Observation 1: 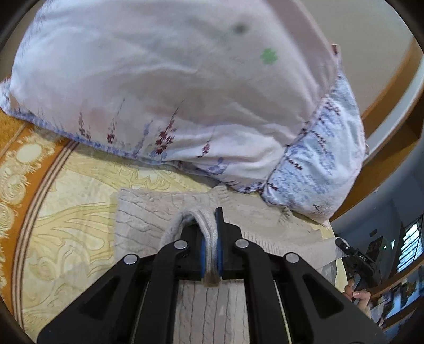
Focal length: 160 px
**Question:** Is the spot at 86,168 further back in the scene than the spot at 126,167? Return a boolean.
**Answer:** False

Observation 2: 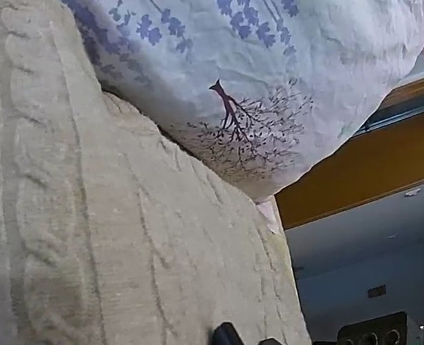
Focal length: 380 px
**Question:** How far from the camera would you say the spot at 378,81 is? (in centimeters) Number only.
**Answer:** 32.1

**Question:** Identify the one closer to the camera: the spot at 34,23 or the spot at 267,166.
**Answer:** spot at 34,23

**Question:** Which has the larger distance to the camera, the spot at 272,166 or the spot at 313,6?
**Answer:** spot at 272,166

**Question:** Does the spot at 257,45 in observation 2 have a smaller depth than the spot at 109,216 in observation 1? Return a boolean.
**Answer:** False

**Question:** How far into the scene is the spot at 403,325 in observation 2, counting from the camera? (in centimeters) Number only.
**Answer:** 25.9

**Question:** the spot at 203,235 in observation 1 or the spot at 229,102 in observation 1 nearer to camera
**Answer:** spot at 203,235 in observation 1

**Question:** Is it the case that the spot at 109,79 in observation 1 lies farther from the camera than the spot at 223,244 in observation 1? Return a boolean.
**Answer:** True

